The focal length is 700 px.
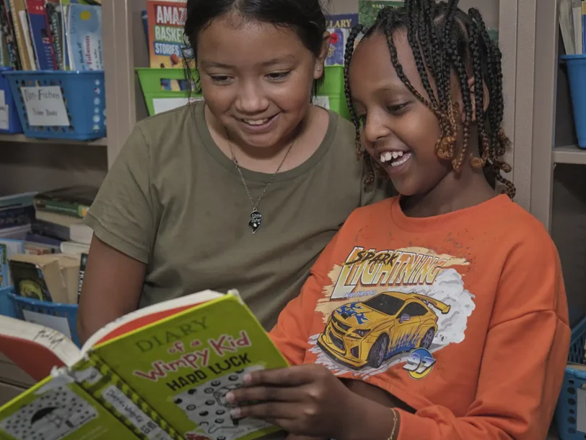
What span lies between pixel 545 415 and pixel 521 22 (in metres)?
0.62

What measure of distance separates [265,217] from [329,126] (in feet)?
0.69

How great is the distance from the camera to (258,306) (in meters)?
1.24

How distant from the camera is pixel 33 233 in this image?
2009mm

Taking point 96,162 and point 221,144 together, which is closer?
point 221,144

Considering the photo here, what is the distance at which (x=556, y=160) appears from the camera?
3.75 feet

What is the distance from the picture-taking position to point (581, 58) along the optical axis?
110 cm

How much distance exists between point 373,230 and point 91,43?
3.00 feet

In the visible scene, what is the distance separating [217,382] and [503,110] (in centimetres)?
65

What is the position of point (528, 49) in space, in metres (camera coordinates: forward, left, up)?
(1.11, -0.38, 0.27)

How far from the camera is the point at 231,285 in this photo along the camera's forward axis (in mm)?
1235

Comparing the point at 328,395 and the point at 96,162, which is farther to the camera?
the point at 96,162

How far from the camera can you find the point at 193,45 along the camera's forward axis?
1161mm

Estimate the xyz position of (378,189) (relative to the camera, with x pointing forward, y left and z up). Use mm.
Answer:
(1253, -154, 55)

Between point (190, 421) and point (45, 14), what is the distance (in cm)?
120

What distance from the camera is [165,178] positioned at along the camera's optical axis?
123 cm

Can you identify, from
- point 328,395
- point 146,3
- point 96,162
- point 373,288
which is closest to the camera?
point 328,395

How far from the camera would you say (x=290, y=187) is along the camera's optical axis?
4.08 ft

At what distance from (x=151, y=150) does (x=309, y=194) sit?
0.29 meters

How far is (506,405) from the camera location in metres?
0.85

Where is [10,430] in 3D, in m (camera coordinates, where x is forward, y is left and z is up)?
(0.80, 0.32, -0.24)

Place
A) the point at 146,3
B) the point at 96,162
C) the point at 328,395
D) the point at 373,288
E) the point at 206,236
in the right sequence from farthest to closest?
the point at 96,162 → the point at 146,3 → the point at 206,236 → the point at 373,288 → the point at 328,395
